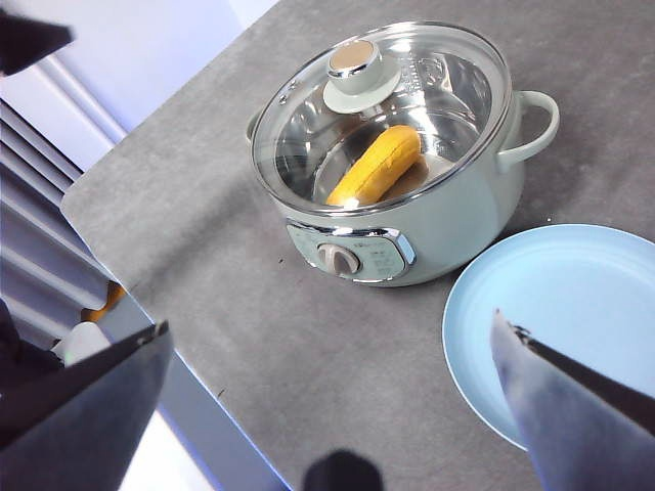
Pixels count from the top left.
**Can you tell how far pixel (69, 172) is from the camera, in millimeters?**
1380 millimeters

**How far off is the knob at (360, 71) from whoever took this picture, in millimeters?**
376 millimeters

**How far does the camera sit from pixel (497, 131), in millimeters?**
358 millimeters

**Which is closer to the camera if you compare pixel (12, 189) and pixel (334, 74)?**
pixel (334, 74)

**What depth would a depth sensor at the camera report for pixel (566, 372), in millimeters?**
101 millimeters

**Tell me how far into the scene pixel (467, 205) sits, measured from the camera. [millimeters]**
376 millimeters

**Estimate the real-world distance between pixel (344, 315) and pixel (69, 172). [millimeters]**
1247 millimeters

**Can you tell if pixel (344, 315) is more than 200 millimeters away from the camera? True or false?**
true

